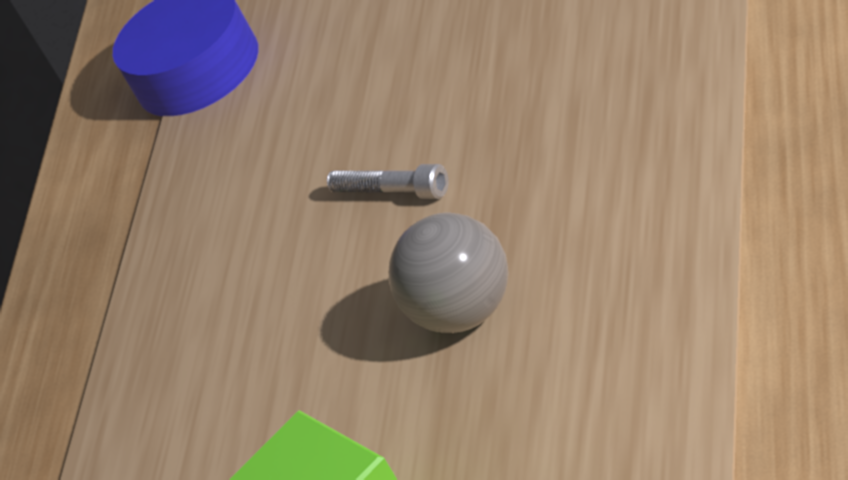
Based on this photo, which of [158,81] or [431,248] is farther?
[158,81]

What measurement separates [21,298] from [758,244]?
295 mm

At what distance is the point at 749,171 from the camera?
2.734 feet

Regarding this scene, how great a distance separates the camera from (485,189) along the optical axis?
877mm

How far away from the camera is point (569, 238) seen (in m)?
0.841

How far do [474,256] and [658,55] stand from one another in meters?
0.134

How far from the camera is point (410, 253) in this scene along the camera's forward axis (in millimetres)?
807

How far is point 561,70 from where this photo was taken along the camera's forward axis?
0.909m

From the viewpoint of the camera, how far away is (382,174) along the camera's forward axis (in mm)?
889

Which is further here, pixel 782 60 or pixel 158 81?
pixel 158 81

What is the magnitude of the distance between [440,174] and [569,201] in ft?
0.175

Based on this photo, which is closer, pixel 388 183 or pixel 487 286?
pixel 487 286

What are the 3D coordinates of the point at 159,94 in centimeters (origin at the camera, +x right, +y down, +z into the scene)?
(-10.4, -5.7, 97.8)

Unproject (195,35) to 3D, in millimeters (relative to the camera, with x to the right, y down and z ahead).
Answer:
(-90, -81, 978)

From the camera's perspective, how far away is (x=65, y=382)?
2.933 feet

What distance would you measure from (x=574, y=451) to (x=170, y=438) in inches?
6.08

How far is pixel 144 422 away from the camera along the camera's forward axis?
85.8 centimetres
